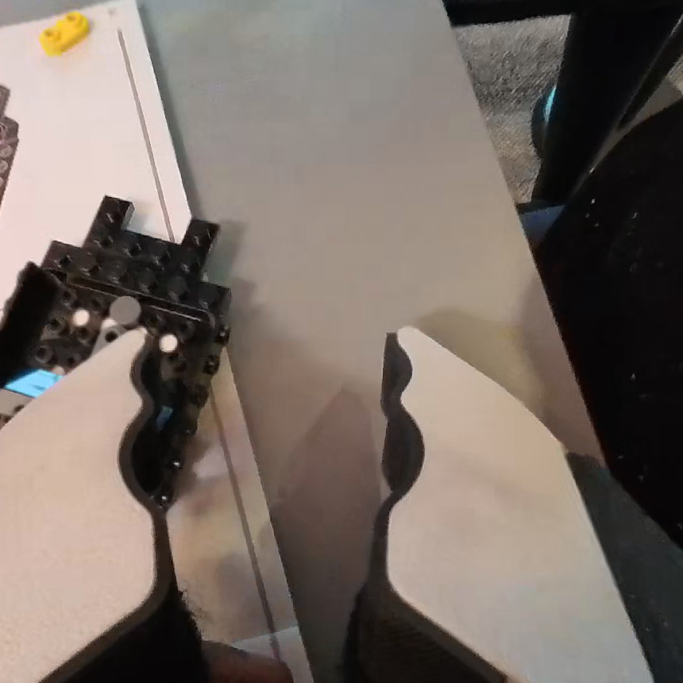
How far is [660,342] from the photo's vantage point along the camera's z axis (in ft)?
0.58

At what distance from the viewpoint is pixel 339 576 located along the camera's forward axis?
146 millimetres

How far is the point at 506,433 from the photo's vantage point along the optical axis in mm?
99

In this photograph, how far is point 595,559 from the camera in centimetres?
7.9

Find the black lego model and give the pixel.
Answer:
(126, 318)

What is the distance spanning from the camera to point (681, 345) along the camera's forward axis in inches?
6.89

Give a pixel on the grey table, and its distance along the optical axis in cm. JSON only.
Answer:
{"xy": [295, 29], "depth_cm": 20.3}

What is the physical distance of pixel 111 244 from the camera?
0.16m

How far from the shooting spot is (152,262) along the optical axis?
159mm

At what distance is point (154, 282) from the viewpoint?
155 mm
